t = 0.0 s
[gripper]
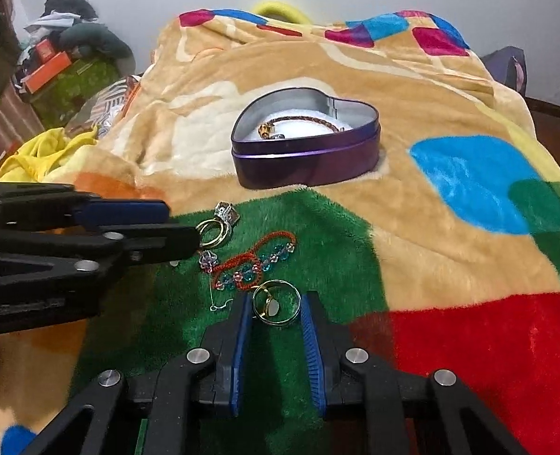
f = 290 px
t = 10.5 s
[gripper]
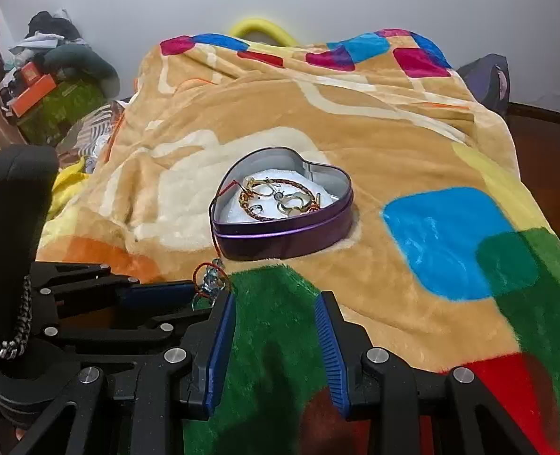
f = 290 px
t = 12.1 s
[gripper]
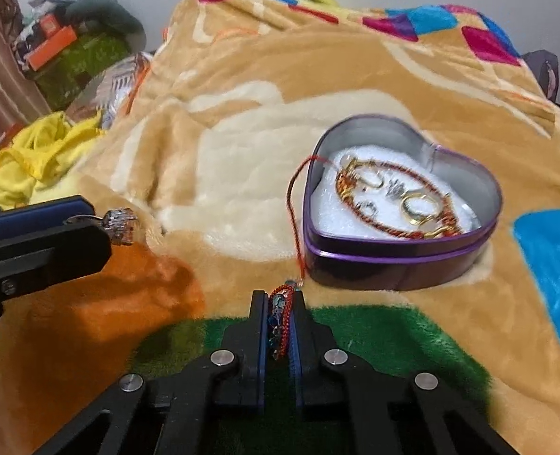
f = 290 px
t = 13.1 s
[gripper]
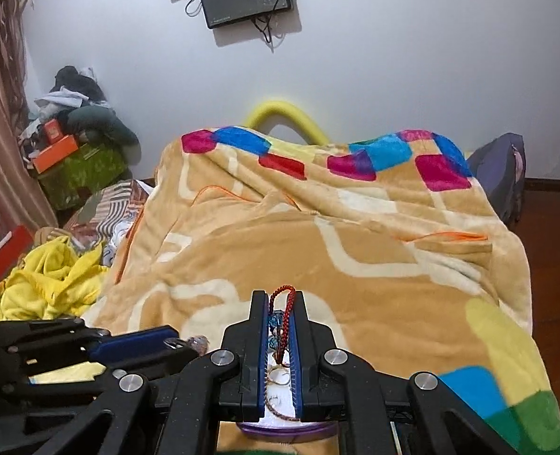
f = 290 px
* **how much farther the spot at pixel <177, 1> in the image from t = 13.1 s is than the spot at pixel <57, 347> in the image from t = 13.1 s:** 93.7 cm
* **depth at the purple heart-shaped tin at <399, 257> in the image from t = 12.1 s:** 10.6 cm
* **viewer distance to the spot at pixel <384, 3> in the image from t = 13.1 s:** 91.8 cm
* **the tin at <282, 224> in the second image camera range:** 18.3 cm
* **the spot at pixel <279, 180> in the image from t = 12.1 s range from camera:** 17.8 cm
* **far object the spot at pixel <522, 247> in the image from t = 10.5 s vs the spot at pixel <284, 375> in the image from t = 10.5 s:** the spot at pixel <522, 247> in the image from t = 10.5 s
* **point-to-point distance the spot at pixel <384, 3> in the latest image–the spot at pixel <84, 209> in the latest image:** 159.6 cm
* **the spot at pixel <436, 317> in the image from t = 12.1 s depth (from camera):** 10.8 cm
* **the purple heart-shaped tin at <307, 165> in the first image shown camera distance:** 17.2 cm
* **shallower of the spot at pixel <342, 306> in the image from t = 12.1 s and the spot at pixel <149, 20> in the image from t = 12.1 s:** the spot at pixel <342, 306> in the image from t = 12.1 s
